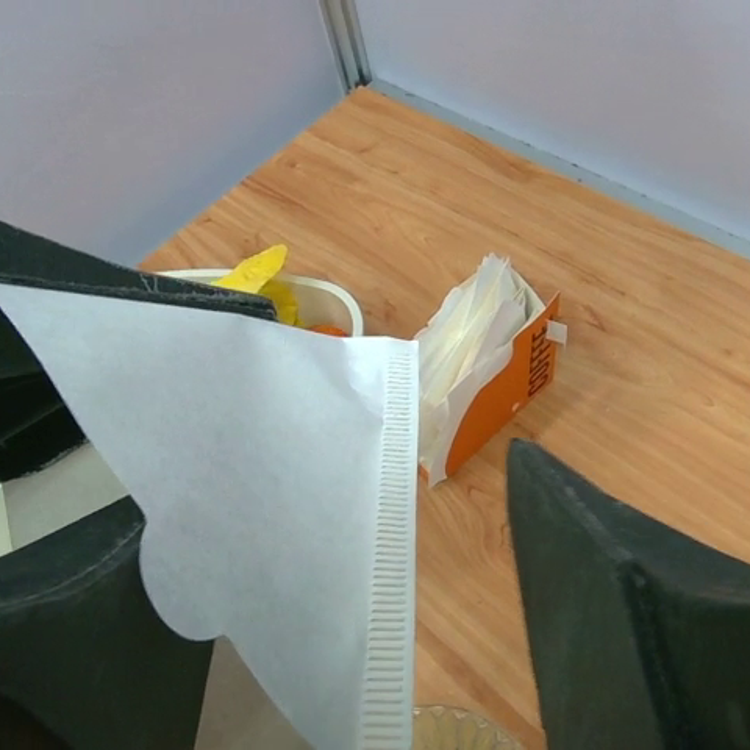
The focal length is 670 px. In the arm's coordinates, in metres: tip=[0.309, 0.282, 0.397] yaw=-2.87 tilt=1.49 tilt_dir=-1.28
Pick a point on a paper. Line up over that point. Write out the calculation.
Paper: pixel (249, 414)
Spot straight below the gripper: (346, 452)
Error right in the image ≈ -0.014 m
Error up in the image ≈ -0.002 m
Image right, in the arm's axes = (cos(yaw), sin(yaw)) = (cos(-2.87), sin(-2.87)) = (-0.963, -0.268)
Image up, in the arm's axes = (-sin(yaw), cos(yaw)) = (0.268, -0.963)
Move = error right · image right + error up · image up = -0.014 · (-0.963, -0.268) + (-0.002) · (0.268, -0.963) = (0.013, 0.006) m
Target = tip + move = (0.309, 0.282) + (0.013, 0.006) = (0.322, 0.288) m
Length of the move = √(0.013² + 0.006²) = 0.014 m
Lined up to begin with (within 0.02 m)? 0.014 < 0.02, so yes
